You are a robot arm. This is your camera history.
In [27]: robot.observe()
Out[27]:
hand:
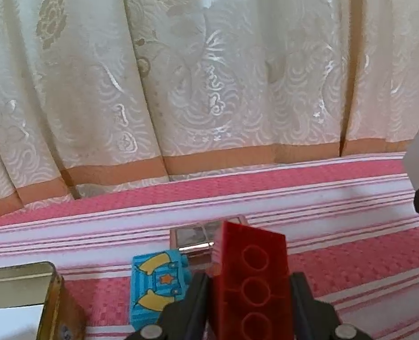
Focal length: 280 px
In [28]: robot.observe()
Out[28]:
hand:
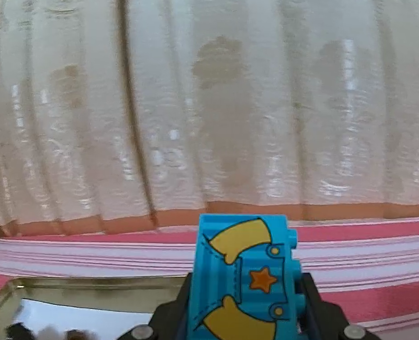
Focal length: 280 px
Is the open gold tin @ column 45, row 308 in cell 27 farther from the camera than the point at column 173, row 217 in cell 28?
no
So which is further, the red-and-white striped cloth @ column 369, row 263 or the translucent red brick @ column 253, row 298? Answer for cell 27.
the red-and-white striped cloth
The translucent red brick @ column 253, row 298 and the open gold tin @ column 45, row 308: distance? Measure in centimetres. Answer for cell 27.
12.9 cm
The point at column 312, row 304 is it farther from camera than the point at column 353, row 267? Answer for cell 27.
no
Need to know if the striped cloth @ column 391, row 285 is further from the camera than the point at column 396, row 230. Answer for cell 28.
no
